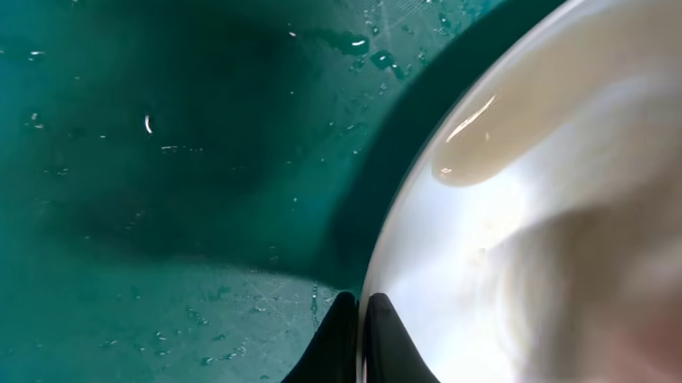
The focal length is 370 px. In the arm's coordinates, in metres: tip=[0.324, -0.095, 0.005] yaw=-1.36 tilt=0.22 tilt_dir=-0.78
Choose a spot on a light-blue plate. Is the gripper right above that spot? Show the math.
Light-blue plate: pixel (562, 203)
Going straight down, the gripper lands at: (351, 288)
Error right in the picture ≈ 0.063 m
Error up in the picture ≈ 0.022 m
Picture right, in the arm's axes = (cos(yaw), sin(yaw)) = (cos(-1.36), sin(-1.36)) = (0.209, -0.978)
Picture up, in the arm's axes = (-sin(yaw), cos(yaw)) = (0.978, 0.209)
Move = error right × picture right + error up × picture up = 0.063 × (0.209, -0.978) + 0.022 × (0.978, 0.209) = (0.035, -0.057) m
Target = tip + move = (0.324, -0.095) + (0.035, -0.057) = (0.359, -0.152) m
Length of the move = √(0.035² + (-0.057)²) = 0.067 m
Lined up (within 0.02 m)? 0.067 ≥ 0.02, so no
